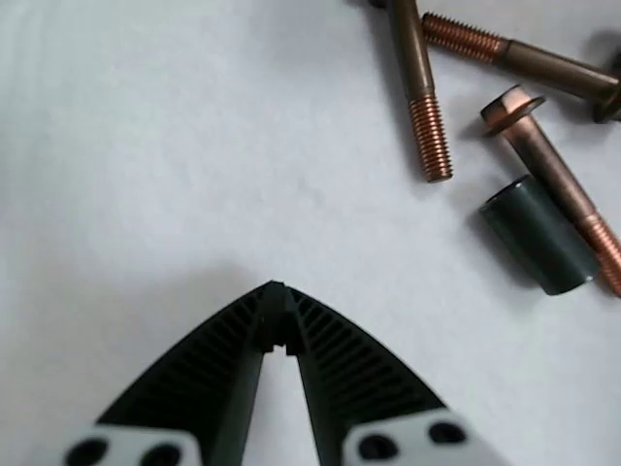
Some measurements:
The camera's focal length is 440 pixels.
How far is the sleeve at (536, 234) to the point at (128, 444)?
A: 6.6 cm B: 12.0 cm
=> B
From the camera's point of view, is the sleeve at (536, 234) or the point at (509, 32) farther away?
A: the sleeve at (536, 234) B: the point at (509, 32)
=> B
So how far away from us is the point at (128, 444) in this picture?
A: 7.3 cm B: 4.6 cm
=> A
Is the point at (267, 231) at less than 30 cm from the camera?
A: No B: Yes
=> B
